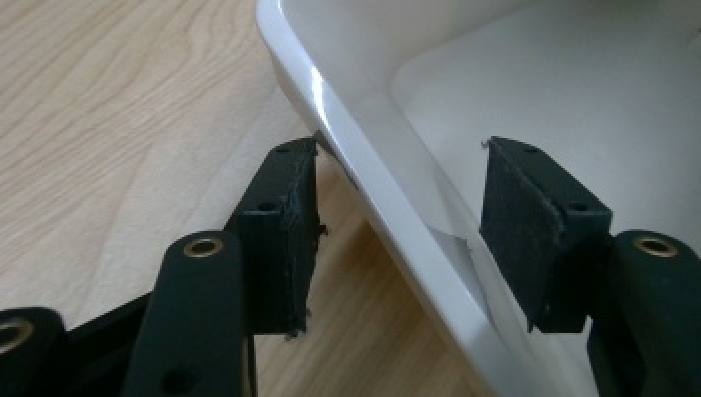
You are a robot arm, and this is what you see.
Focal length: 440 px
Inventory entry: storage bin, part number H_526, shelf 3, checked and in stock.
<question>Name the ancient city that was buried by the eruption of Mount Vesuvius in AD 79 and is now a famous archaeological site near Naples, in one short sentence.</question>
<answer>The city was Pompeii.</answer>
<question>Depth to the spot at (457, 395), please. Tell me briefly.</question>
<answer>Somewhere near 11.8 cm.</answer>
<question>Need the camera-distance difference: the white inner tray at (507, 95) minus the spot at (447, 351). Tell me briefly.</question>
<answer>It's 4.0 cm deeper.</answer>
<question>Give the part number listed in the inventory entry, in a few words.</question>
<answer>H_526</answer>
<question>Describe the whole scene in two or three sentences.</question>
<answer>Two black gripper fingers reach in from the left and right, one on each side of the rim of a glossy white container. The container fills much of the right side of the view and rests on a surface with a light wood grain.</answer>
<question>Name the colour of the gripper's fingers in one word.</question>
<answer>Black</answer>
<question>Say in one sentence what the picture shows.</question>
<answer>A close view shows an open black gripper straddling the edge of a white container on a wood-grain surface.</answer>
